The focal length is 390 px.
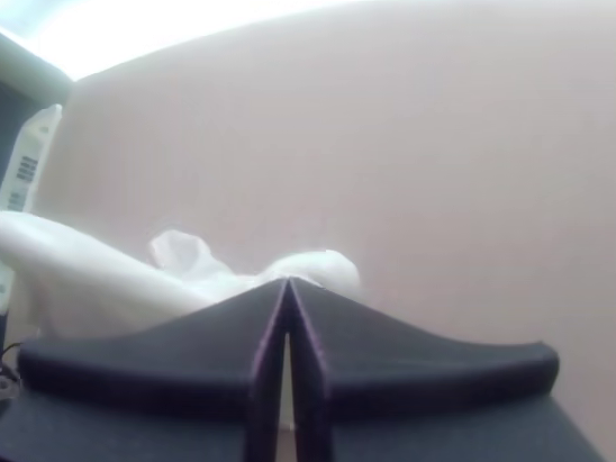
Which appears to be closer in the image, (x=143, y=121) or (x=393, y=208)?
(x=393, y=208)

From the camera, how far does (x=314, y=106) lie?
411 millimetres

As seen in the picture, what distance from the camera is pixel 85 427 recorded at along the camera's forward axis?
0.035 metres

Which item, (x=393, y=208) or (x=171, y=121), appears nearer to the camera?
(x=393, y=208)

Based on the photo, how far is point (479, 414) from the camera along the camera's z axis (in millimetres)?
41

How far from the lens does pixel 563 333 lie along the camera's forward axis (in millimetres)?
247

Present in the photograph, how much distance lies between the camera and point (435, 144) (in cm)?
33.5

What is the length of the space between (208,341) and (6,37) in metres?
1.366

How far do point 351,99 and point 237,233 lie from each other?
7.46 inches

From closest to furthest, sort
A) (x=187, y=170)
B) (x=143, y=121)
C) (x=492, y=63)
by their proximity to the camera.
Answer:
(x=492, y=63) < (x=187, y=170) < (x=143, y=121)

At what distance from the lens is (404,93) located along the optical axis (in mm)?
361

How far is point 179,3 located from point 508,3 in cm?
59.4

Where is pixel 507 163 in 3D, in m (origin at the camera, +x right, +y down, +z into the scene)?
(0.173, -0.054, 0.299)

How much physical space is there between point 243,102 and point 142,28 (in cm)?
43.1

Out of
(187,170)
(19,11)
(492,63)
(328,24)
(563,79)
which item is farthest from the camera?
(19,11)

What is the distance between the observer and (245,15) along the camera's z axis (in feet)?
1.695

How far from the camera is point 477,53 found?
33.0 cm

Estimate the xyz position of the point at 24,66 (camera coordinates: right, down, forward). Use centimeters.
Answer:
(-125.2, -68.6, 124.3)

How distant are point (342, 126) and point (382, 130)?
1.81 inches

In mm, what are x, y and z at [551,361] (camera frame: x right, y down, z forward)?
(31, 18, 40)

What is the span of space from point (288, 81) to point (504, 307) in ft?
1.122

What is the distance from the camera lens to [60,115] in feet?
2.546

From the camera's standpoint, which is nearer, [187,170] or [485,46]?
[485,46]
